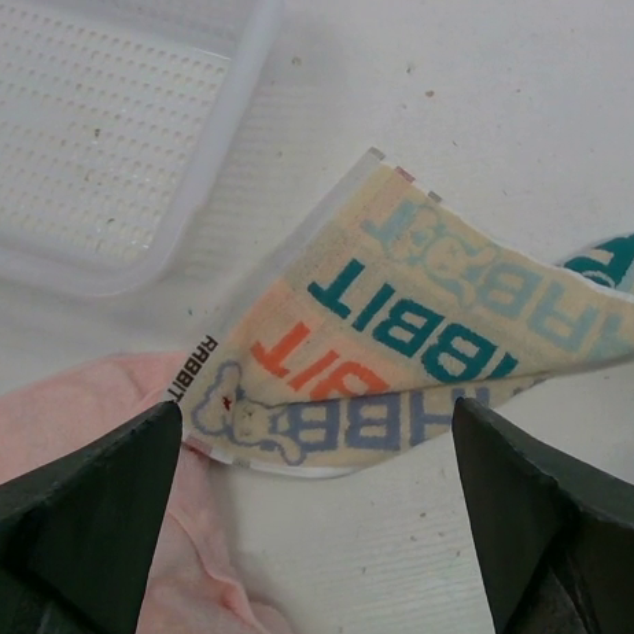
In this wrist-cam shot, is the towel at pixel (196, 601) on the left or the right side of the fingers? Reply in plain English. Looks like left.
